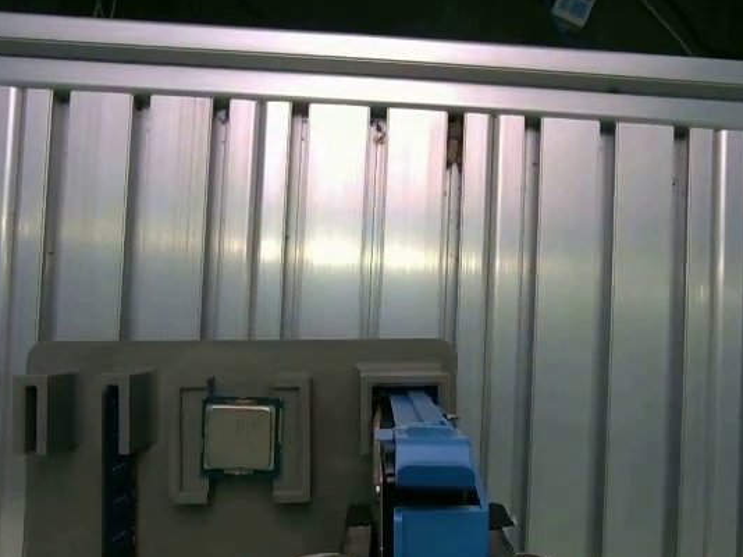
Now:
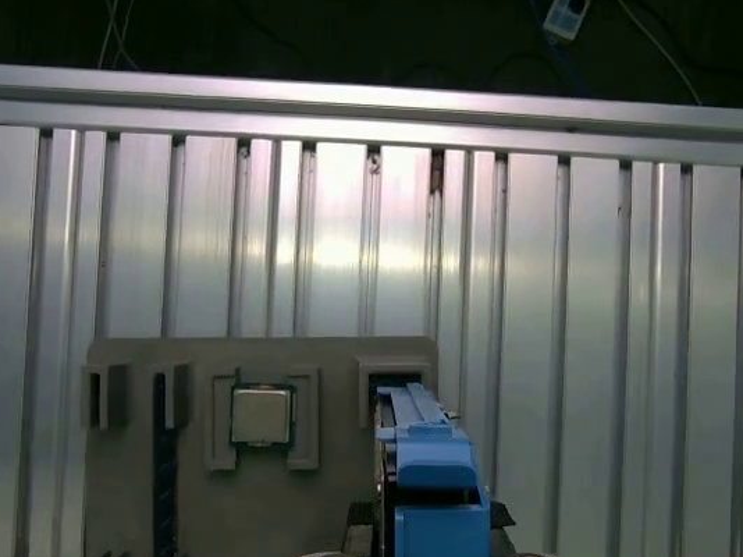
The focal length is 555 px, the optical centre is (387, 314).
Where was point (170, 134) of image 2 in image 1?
[131, 93]
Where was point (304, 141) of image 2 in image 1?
[294, 102]
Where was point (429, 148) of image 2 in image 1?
[445, 111]
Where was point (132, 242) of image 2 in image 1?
[85, 227]
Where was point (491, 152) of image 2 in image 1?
[521, 116]
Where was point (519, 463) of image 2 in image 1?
[555, 492]
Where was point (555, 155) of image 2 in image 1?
[597, 120]
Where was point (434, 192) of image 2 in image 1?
[451, 166]
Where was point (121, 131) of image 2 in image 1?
[72, 89]
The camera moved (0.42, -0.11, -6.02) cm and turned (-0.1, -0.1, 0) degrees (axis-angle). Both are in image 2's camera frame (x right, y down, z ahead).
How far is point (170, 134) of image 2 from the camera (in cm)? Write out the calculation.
In image 1: (131, 93)
Lens distortion: small
With the camera's turn undone = (131, 93) rotated by (0.1, 0.1, 0) degrees = (132, 92)
Shift in y = 92 - 134 = -42 px
Pixels from centre = 92 - 314 = -222 px
Depth = (focal length · move down - pixels from centre · move ahead) / shift = (555 · (-0.11) - (-222) · (-6.02)) / (-42) = (-61.05 - 1336.44) / (-42) = -1397.49 / (-42) = 33.3 cm
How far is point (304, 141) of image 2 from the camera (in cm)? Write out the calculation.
In image 1: (294, 102)
Lens distortion: small
With the camera's turn undone = (294, 102) rotated by (0.1, 0.1, 0) degrees = (295, 101)
Shift in y = 101 - 141 = -40 px
Pixels from centre = 101 - 314 = -213 px
Depth = (focal length · move down - pixels from centre · move ahead) / shift = (555 · (-0.11) - (-213) · (-6.02)) / (-40) = (-61.05 - 1282.26) / (-40) = -1343.31 / (-40) = 33.6 cm
